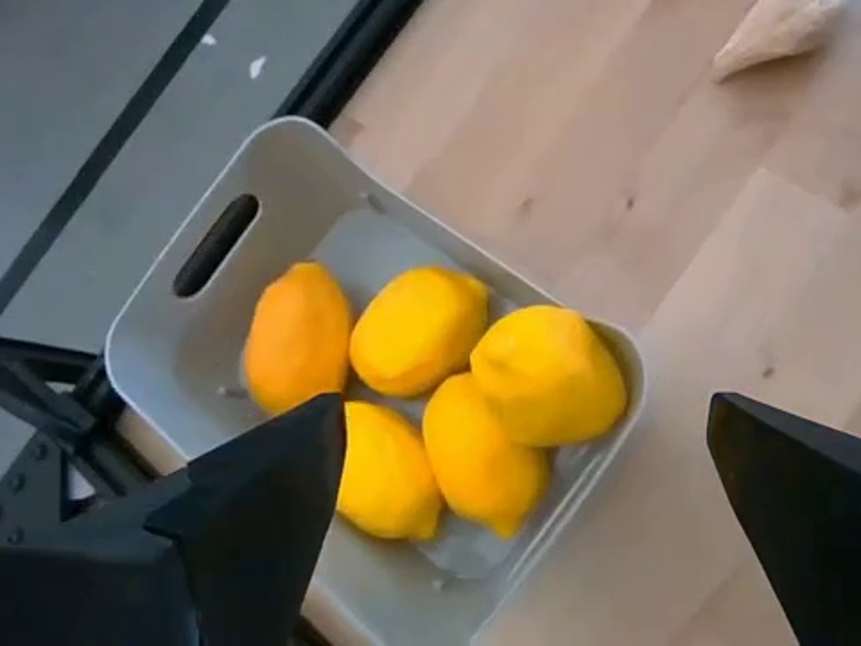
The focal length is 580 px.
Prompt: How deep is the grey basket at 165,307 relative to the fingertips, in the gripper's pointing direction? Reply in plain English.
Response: The gripper's remaining advance to be level with the grey basket at 165,307 is 14.9 cm.

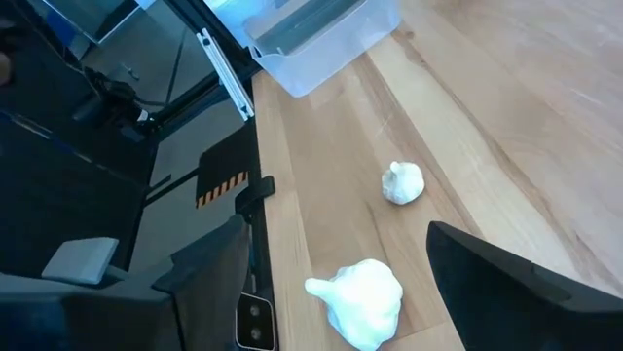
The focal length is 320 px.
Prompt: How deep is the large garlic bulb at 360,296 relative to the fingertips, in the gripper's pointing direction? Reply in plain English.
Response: The gripper's remaining advance to be level with the large garlic bulb at 360,296 is 6.7 cm.

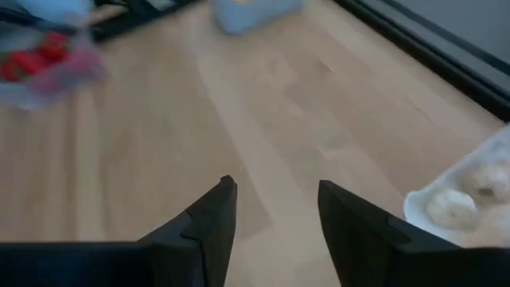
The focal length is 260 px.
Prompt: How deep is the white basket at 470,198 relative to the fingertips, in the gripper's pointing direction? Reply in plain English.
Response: The gripper's remaining advance to be level with the white basket at 470,198 is 10.5 cm.

